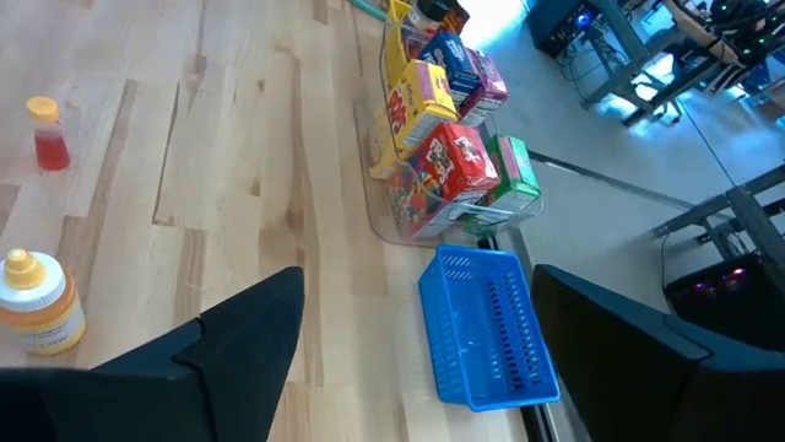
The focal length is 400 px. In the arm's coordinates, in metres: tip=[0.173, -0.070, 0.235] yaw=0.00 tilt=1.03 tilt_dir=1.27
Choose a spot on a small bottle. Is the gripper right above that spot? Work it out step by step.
Small bottle: pixel (53, 155)
Where the gripper would land: (253, 417)
Error right in the image ~ -0.188 m
Error up in the image ~ 0.165 m
Image right, in the arm's axes = (cos(yaw), sin(yaw)) = (cos(0.00), sin(0.00)) = (1.000, 0.000)
Image up, in the arm's axes = (-sin(yaw), cos(yaw)) = (0.000, 1.000)
Move = error right * image right + error up * image up = -0.188 * (1.000, 0.000) + 0.165 * (0.000, 1.000) = (-0.188, 0.165) m
Goal = tip + move = (0.173, -0.070) + (-0.188, 0.165) = (-0.015, 0.095) m
Distance to move = sqrt((-0.188)**2 + 0.165**2) = 0.250 m
Lined up (within 0.02 m)? 0.250 >= 0.02, so no
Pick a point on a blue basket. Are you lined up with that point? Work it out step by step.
Blue basket: pixel (494, 375)
Where the gripper would land: (253, 417)
Error right in the image ~ 0.240 m
Error up in the image ~ 0.058 m
Image right, in the arm's axes = (cos(yaw), sin(yaw)) = (cos(0.00), sin(0.00)) = (1.000, 0.000)
Image up, in the arm's axes = (-sin(yaw), cos(yaw)) = (0.000, 1.000)
Move = error right * image right + error up * image up = 0.240 * (1.000, 0.000) + 0.058 * (0.000, 1.000) = (0.240, 0.058) m
Goal = tip + move = (0.173, -0.070) + (0.240, 0.058) = (0.413, -0.012) m
Distance to move = sqrt(0.240**2 + 0.058**2) = 0.247 m
Lined up (within 0.02 m)? 0.247 >= 0.02, so no
